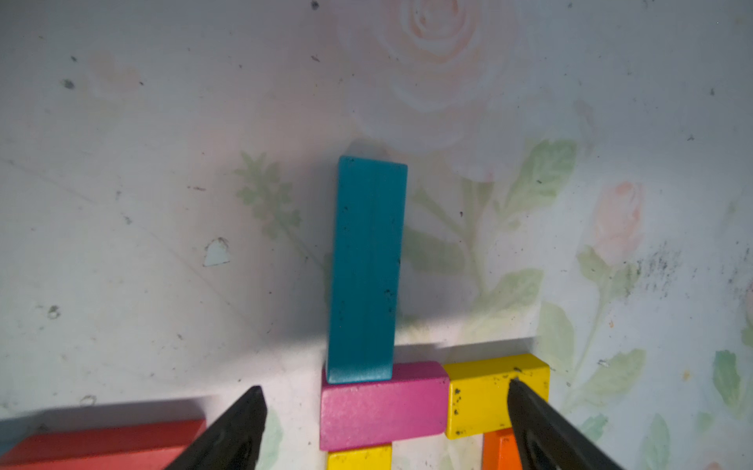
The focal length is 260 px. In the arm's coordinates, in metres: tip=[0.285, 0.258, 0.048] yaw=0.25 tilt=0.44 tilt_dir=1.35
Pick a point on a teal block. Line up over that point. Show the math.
Teal block: at (366, 264)
Going straight down, the gripper lands at: (369, 360)
Gap right in the picture ≈ -0.002 m
Gap up in the picture ≈ 0.040 m
Picture right, in the arm's axes = (cos(yaw), sin(yaw)) = (cos(0.25), sin(0.25)) = (0.969, 0.247)
Picture up, in the arm's axes = (-sin(yaw), cos(yaw)) = (-0.247, 0.969)
Move = gap right * picture right + gap up * picture up = -0.002 * (0.969, 0.247) + 0.040 * (-0.247, 0.969) = (-0.012, 0.038) m
Goal = tip + move = (0.285, 0.258) + (-0.012, 0.038) = (0.273, 0.296) m
Distance to move = sqrt((-0.012)^2 + 0.038^2) = 0.040 m
Already lined up (within 0.02 m)? 0.040 >= 0.02, so no
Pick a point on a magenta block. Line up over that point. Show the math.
Magenta block: at (383, 407)
Going straight down, the gripper lands at: (369, 360)
Gap right in the picture ≈ 0.006 m
Gap up in the picture ≈ -0.022 m
Picture right, in the arm's axes = (cos(yaw), sin(yaw)) = (cos(0.25), sin(0.25)) = (0.969, 0.247)
Picture up, in the arm's axes = (-sin(yaw), cos(yaw)) = (-0.247, 0.969)
Move = gap right * picture right + gap up * picture up = 0.006 * (0.969, 0.247) + (-0.022) * (-0.247, 0.969) = (0.011, -0.020) m
Goal = tip + move = (0.285, 0.258) + (0.011, -0.020) = (0.296, 0.238) m
Distance to move = sqrt(0.011^2 + (-0.020)^2) = 0.023 m
Already lined up (within 0.02 m)? 0.023 >= 0.02, so no
